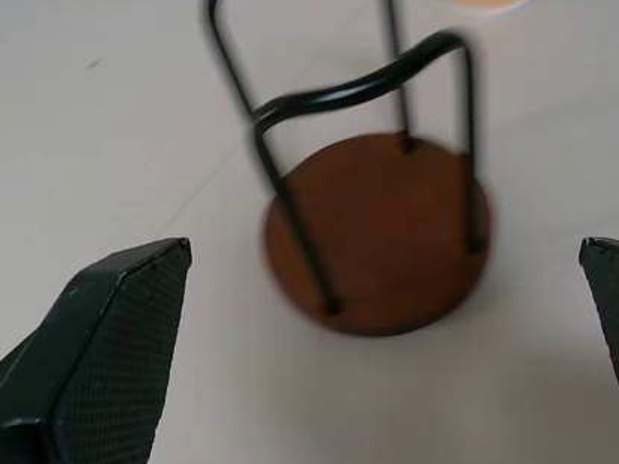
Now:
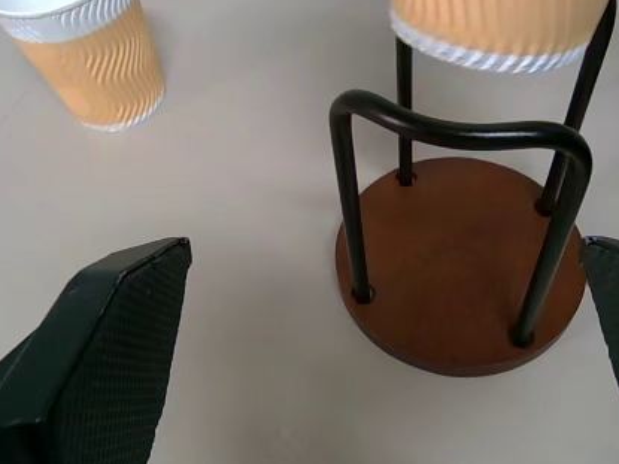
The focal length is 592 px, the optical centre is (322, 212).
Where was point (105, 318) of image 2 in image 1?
on the gripper
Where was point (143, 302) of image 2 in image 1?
on the gripper
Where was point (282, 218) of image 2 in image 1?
out of view
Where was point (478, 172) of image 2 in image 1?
out of view
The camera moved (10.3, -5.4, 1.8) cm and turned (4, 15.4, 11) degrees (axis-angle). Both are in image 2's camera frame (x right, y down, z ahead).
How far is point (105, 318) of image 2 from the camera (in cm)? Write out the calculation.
Match in image 1: it moves with the camera, so can't triangulate
Estimated depth ≈ 7.0 cm
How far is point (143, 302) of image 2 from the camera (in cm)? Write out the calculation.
Match in image 1: it moves with the camera, so can't triangulate
Estimated depth ≈ 8.2 cm
